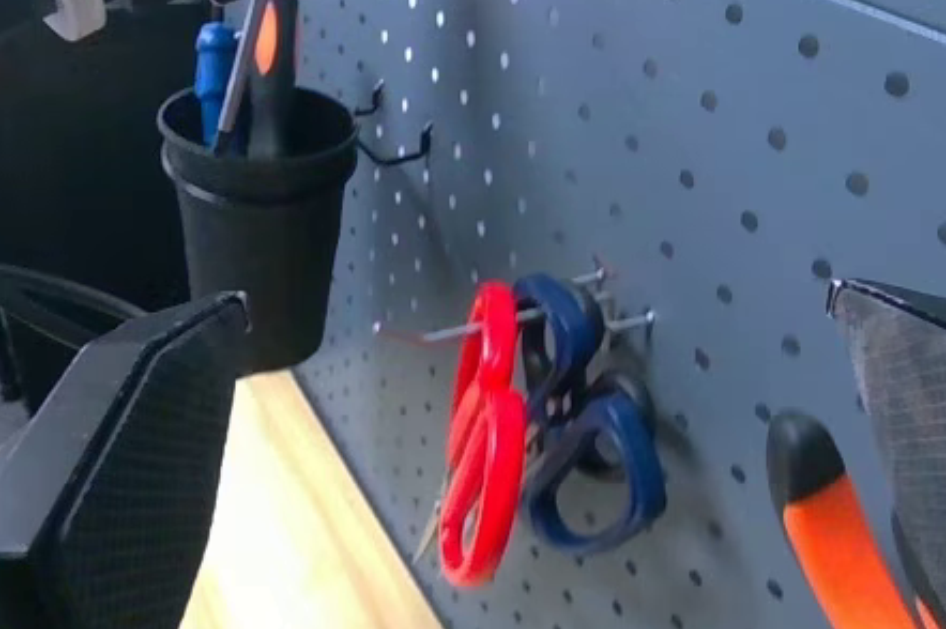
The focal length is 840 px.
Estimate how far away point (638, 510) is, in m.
0.23
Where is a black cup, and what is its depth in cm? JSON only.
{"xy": [255, 234], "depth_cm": 35.1}
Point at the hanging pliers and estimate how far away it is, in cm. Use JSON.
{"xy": [872, 597], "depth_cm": 17.9}
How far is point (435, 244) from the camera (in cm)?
37.9
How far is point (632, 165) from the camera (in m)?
0.25
